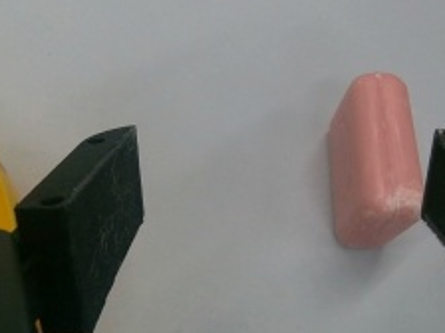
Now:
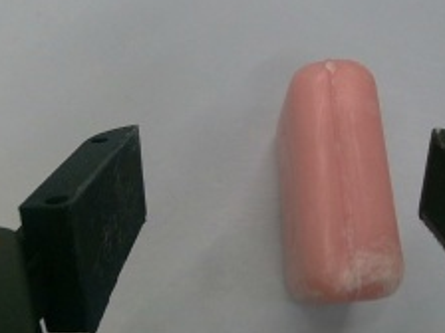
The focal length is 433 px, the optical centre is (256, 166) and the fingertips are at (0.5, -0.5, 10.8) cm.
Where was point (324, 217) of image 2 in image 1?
[370, 186]
